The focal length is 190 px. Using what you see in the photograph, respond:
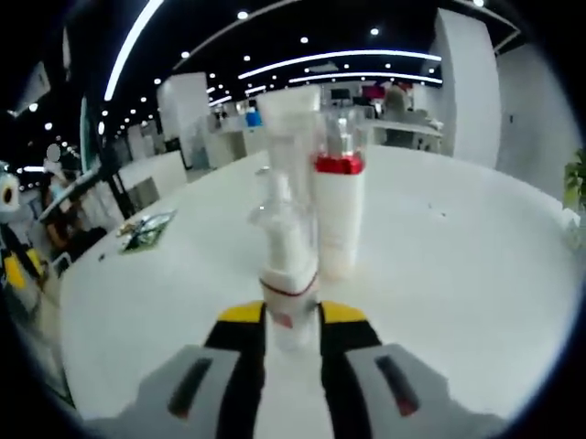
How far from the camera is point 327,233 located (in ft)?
0.538

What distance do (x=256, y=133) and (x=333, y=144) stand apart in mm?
2840

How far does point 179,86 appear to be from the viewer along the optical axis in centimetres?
305.4

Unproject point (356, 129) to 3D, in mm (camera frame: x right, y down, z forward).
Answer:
(47, -65, 125)

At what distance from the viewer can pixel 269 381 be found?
107 millimetres

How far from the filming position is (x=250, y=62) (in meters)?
3.849

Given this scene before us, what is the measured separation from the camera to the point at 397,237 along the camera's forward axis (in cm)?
23.6

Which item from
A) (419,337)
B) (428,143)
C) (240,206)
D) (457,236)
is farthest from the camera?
(428,143)

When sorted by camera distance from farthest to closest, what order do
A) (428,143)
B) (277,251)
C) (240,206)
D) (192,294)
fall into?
(428,143), (240,206), (192,294), (277,251)

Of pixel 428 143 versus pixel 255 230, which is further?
pixel 428 143

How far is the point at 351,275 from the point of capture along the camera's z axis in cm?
19.3

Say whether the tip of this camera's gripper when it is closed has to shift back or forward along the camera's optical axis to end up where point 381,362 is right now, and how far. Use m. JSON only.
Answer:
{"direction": "back", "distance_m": 0.082}

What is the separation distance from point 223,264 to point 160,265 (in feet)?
0.371

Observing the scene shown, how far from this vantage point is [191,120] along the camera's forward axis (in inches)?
142.09

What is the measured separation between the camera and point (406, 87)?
156.26 inches

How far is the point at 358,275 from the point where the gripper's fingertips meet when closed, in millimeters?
90

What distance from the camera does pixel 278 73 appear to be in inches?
185.35

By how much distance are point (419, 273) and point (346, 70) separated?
633.3cm

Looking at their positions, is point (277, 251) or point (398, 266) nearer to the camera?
point (277, 251)

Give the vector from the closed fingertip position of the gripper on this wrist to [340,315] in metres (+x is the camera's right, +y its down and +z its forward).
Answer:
(0.013, -0.005, -0.040)

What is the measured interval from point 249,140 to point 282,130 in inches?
115.42

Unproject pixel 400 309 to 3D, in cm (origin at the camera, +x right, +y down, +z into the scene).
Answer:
(10.3, 8.7, 14.7)

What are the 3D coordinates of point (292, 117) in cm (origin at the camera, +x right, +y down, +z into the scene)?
(0.0, -8.2, 14.0)

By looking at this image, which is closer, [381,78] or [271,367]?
[271,367]

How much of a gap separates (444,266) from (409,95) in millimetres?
6310

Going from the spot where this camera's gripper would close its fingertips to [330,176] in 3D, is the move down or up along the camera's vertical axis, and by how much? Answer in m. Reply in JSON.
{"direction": "up", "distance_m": 0.086}

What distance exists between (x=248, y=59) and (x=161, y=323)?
5.558 metres
